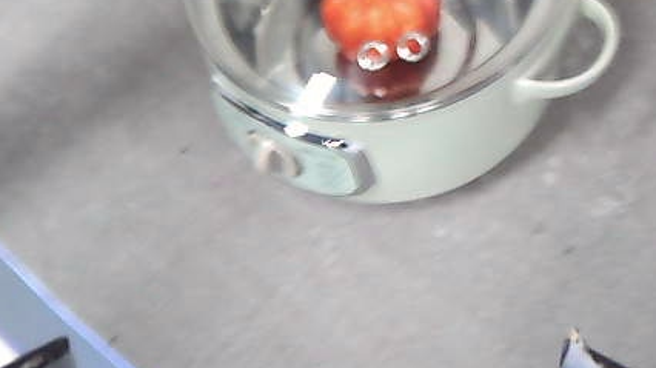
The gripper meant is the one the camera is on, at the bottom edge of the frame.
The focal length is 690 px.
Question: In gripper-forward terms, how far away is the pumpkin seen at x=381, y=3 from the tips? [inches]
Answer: About 13.7 in along the axis.

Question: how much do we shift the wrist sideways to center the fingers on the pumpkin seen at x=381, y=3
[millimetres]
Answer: Just about 40 mm to the right.

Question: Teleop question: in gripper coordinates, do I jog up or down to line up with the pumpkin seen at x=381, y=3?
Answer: Move the gripper up.

